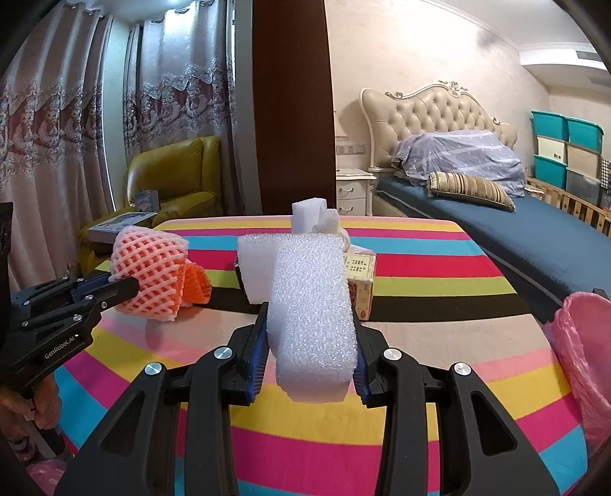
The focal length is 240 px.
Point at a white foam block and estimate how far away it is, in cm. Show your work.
Pixel: (311, 305)
Opposite edges: (267, 322), (352, 315)
Apparent span = sqrt((352 - 267)**2 + (322 - 315)**2) = 85 px
Actual span ~ 3.4 cm
Distance from the camera = focal length * actual span / apparent span = 240 * 3.4 / 85 = 9.6 cm
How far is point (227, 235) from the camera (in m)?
0.476
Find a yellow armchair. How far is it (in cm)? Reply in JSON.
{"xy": [172, 179], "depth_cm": 141.8}
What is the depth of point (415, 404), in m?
0.050
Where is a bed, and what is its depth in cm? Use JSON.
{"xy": [496, 213], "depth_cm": 92.5}
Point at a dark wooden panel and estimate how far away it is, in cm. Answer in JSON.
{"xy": [290, 106], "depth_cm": 68.2}
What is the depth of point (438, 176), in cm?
121.3
